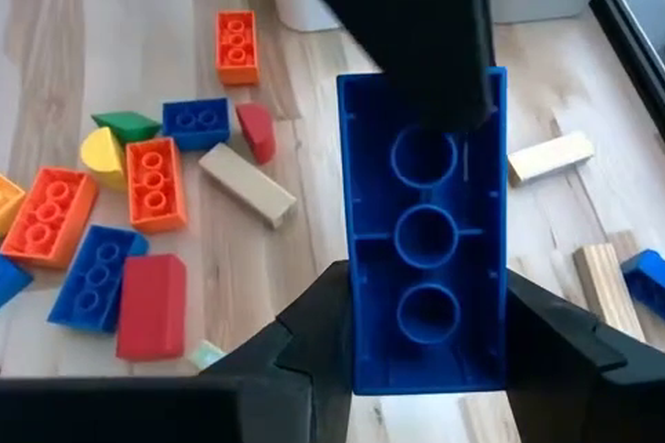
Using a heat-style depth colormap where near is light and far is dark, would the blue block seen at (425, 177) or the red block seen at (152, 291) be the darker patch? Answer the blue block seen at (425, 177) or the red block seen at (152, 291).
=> the red block
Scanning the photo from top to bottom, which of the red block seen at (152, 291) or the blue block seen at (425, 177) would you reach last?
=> the red block
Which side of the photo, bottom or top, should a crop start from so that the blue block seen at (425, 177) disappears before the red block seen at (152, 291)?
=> top
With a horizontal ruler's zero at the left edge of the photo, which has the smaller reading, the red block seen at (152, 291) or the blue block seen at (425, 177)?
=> the red block
